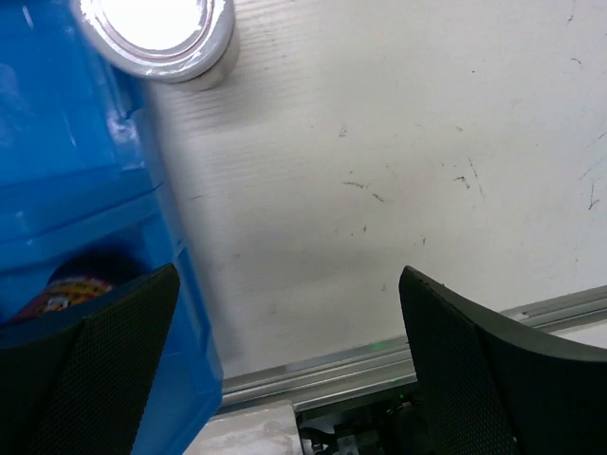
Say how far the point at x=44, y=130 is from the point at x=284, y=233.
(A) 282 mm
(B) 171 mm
B
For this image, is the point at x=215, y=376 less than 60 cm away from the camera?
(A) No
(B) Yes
B
